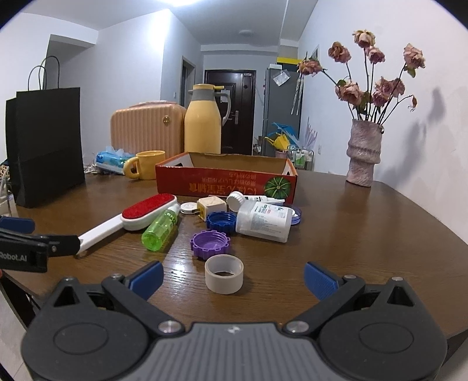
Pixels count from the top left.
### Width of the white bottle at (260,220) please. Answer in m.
I'd put it at 0.083 metres.

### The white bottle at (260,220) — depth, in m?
Estimated at 0.328 metres.

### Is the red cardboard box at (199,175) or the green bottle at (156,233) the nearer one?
The green bottle.

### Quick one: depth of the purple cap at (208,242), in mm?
Its depth is about 313 millimetres.

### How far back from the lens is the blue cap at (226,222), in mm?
Close to 377 millimetres.

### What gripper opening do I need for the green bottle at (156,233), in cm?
Just about 3.0 centimetres.

